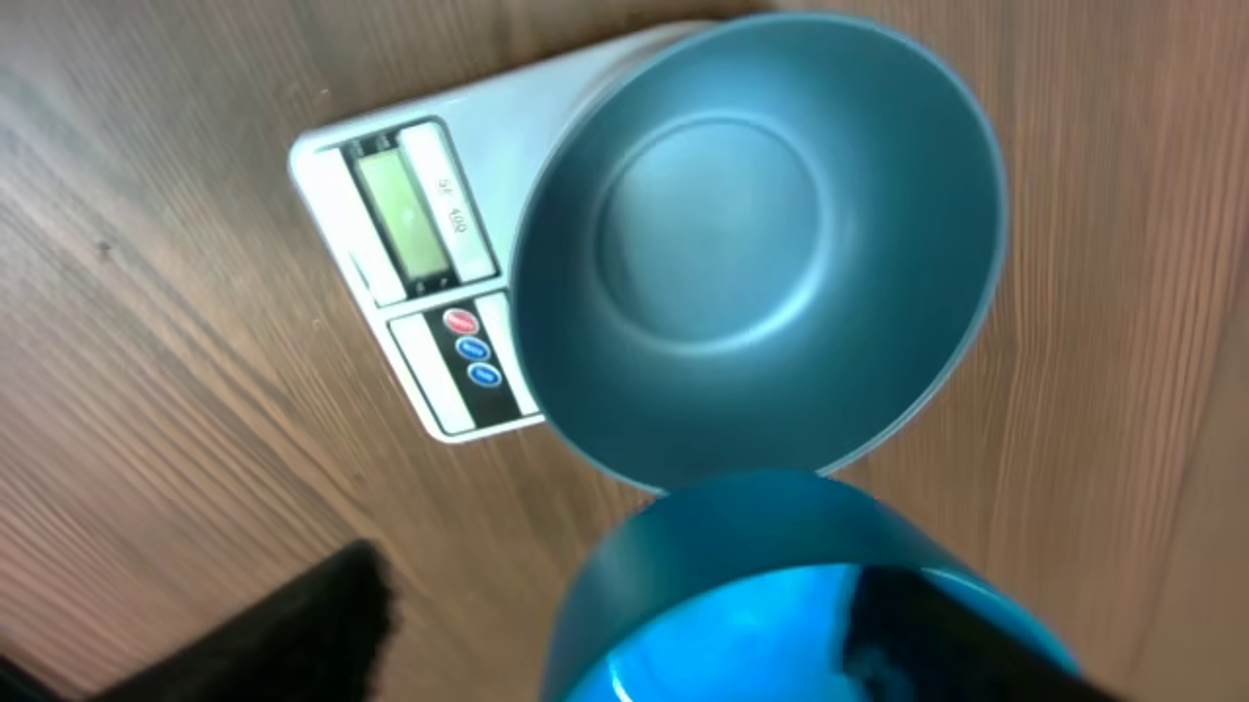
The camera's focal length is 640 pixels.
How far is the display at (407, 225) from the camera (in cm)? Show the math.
Real span: about 5.1 cm
Edges: (377, 153), (428, 276)
Span in pixels = sqrt((428 - 377)^2 + (276 - 153)^2) = 133 px
Distance from the camera = focal length * real span / span in pixels = 640 * 5.1 / 133 = 24.5 cm
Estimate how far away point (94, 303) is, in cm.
26.0
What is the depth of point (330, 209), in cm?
24.9
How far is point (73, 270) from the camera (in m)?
0.253
